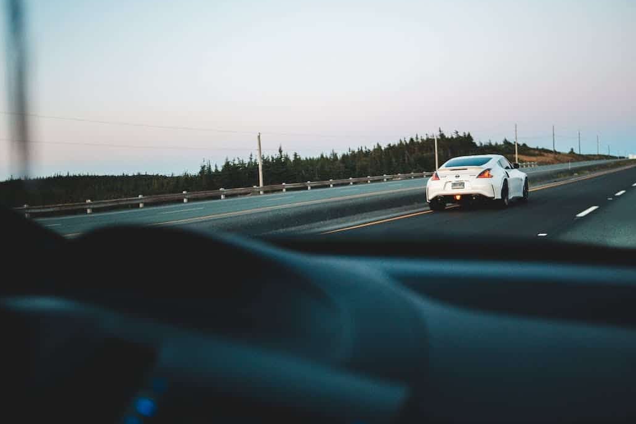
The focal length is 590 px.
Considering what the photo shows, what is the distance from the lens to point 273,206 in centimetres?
2303

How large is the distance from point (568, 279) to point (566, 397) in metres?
1.20

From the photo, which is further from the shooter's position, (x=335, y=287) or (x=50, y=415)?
(x=335, y=287)

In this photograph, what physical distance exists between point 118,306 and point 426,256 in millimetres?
2370

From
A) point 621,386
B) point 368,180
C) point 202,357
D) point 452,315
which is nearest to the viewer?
point 202,357

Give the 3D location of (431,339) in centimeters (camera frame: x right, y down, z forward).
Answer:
(32, 37, 170)

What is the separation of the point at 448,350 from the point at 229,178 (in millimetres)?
53171

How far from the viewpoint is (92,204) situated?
87.1ft

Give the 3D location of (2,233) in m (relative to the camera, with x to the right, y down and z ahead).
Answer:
(-0.83, 0.06, 1.59)

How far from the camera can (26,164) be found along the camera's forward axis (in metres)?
2.09

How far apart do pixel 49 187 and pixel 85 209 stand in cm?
2915

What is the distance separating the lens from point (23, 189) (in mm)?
2265

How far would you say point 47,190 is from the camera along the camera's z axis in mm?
2223

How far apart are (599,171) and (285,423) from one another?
6528 cm

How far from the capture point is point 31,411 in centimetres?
100

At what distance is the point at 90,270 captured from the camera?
59.9 inches

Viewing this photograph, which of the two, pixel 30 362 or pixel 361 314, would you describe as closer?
pixel 30 362

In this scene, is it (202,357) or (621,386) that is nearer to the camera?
(202,357)

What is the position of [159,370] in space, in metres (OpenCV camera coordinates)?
(-0.29, 0.29, 1.12)

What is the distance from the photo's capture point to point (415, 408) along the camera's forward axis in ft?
4.22

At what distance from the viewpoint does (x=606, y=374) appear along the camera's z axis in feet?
5.01

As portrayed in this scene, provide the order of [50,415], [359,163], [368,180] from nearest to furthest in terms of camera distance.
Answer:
[50,415], [368,180], [359,163]

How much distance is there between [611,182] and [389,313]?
119ft
